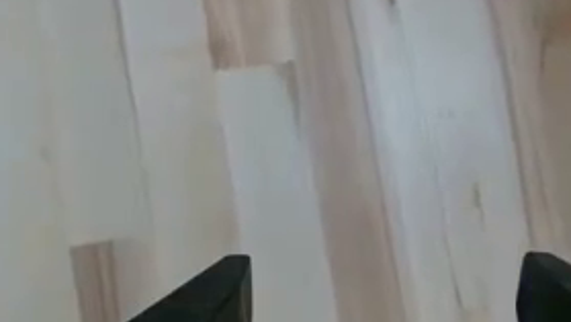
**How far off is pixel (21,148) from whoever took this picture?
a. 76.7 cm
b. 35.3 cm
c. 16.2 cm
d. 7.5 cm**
b

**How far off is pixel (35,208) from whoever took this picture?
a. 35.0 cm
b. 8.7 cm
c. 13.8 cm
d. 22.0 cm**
a

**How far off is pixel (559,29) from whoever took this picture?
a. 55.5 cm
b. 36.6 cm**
b

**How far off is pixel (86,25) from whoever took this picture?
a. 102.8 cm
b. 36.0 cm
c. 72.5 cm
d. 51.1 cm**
b

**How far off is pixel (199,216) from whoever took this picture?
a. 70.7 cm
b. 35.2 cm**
b

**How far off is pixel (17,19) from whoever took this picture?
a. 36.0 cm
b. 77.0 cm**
a

